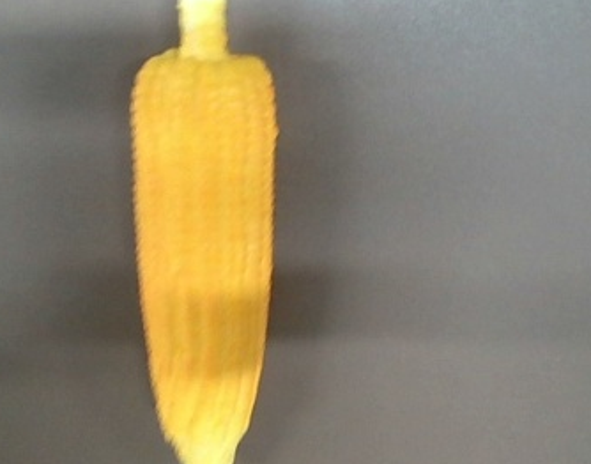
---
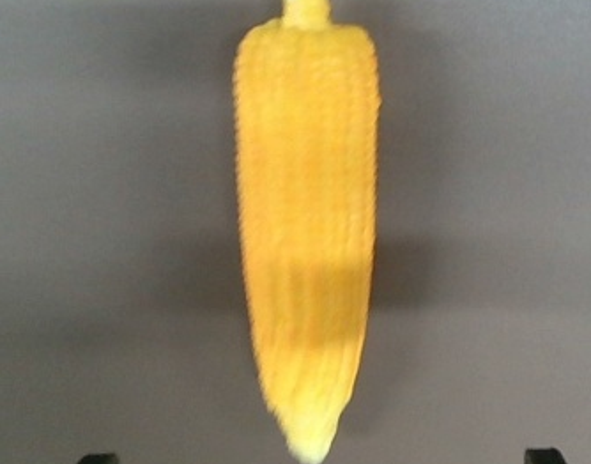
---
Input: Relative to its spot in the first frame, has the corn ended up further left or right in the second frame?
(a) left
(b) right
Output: b
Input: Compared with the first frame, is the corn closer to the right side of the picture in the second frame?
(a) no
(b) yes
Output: b
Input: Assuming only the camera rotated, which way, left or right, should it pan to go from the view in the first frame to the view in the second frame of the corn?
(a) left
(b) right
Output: a
